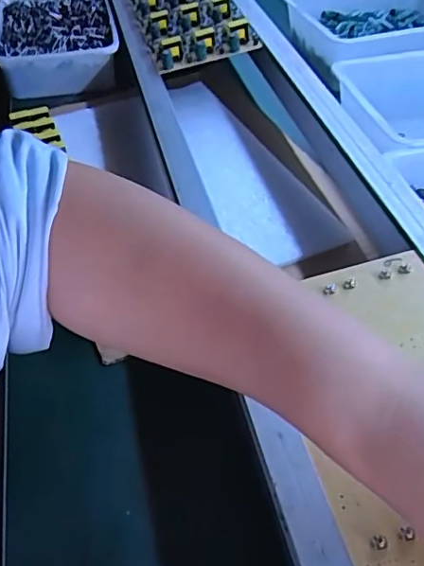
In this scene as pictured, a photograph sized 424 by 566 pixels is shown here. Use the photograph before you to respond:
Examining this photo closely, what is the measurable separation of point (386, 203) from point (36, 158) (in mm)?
230

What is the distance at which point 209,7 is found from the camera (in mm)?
598

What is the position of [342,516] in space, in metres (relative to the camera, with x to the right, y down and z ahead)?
(0.058, 0.105, 0.247)

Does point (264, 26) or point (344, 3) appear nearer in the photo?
point (264, 26)

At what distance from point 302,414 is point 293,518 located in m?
0.079

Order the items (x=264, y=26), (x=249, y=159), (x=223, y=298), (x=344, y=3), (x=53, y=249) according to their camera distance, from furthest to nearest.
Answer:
(x=344, y=3) > (x=264, y=26) > (x=249, y=159) > (x=53, y=249) > (x=223, y=298)

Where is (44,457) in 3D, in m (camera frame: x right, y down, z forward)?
(-0.104, 0.108, 0.324)

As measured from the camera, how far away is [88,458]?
33.1cm

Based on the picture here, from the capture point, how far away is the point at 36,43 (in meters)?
0.606

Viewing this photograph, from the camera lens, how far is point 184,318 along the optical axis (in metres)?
0.214

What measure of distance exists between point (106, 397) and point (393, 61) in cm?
43.5

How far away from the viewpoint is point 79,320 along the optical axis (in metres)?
0.248

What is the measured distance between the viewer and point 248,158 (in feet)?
1.692

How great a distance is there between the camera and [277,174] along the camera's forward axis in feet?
1.607

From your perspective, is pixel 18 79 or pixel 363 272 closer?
pixel 363 272

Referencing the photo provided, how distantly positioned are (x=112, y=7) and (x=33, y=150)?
20.06 inches

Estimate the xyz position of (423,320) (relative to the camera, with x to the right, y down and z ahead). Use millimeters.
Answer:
(120, 21, 314)

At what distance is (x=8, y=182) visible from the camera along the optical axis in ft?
0.748

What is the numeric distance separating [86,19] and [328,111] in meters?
0.384

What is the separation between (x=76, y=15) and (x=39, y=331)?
555 millimetres

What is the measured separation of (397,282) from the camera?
12.99 inches

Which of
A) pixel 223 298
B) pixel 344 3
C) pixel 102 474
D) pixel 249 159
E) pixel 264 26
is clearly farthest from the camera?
pixel 344 3

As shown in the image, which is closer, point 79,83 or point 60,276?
point 60,276
